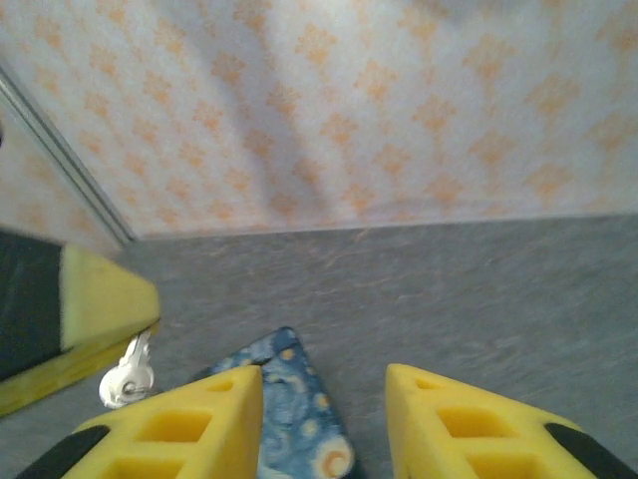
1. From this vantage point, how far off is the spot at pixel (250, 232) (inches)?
29.8 inches
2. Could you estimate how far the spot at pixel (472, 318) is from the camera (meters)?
0.457 meters
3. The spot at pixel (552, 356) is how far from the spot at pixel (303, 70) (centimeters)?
47.2 centimeters
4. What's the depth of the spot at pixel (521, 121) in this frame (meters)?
0.515 meters
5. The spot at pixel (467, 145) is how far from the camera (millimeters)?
556 millimeters
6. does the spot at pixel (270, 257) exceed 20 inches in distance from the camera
yes
